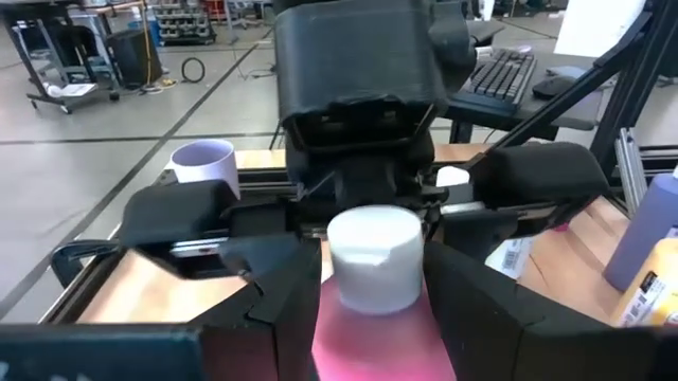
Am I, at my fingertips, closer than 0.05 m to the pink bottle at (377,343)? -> Yes
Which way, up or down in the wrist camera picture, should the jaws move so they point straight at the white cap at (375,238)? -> up
